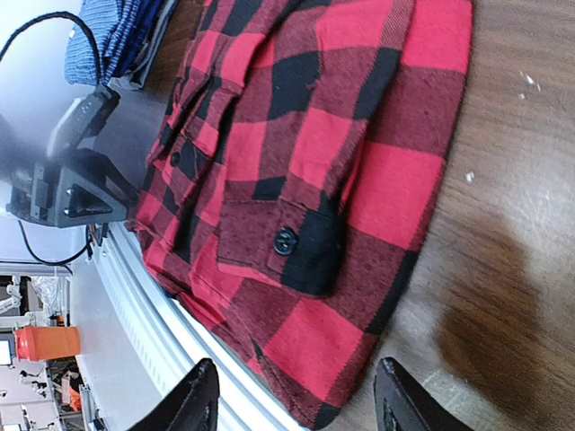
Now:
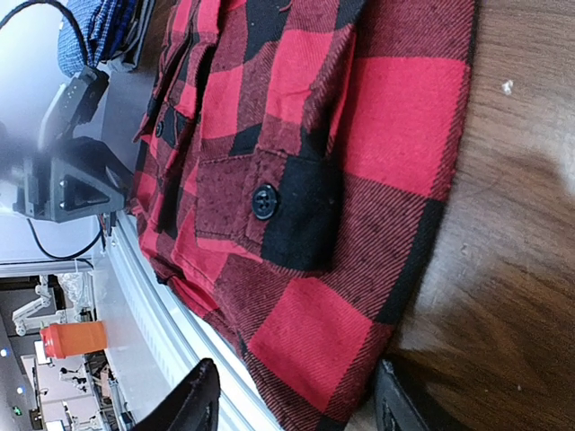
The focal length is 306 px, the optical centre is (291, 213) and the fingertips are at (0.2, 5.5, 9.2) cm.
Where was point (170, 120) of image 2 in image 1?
[188, 154]
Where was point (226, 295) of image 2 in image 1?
[243, 311]
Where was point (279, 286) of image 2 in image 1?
[290, 305]
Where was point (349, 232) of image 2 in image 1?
[349, 268]
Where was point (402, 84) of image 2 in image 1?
[397, 168]
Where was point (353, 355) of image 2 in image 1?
[348, 356]
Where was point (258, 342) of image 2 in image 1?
[271, 348]
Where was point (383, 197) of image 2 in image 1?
[376, 246]
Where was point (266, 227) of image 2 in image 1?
[286, 261]
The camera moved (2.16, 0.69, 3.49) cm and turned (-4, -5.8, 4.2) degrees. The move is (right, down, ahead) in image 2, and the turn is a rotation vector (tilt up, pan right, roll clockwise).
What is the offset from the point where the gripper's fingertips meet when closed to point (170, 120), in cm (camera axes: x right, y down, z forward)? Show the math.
In image 1: (188, 154)
Lens distortion: too large to triangulate
Depth ≈ 18.4 cm
Right of the camera ≈ -8.0 cm
Down from the camera ≈ -6.1 cm
From the fingertips = (right, down, depth) - fingertips = (-8.0, -6.1, 18.4) - (0.2, 5.5, 9.2) = (-8.2, -11.6, 9.2) cm
Would closing now pinch that exact spot? no
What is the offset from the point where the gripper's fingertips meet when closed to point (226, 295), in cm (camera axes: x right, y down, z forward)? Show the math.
In image 1: (243, 311)
Lens distortion: small
Without the rotation = (243, 311) rotated by (4, 5.8, -4.2) degrees = (281, 289)
Shift in x = 281 - 226 = 55 px
Pixels from centre = 281 - 291 = -10 px
Depth = (focal length × move right - pixels from centre × move ahead) / shift = (306 × 2.16 - (-10) × 3.49) / 55 = (660.96 - (-34.9)) / 55 = 695.86 / 55 = 12.7 cm
Right of the camera ≈ -2.8 cm
Down from the camera ≈ 3.6 cm
From the fingertips = (right, down, depth) - fingertips = (-2.8, 3.6, 12.7) - (0.2, 5.5, 9.2) = (-3.0, -1.9, 3.5) cm
Would closing now pinch that exact spot? no
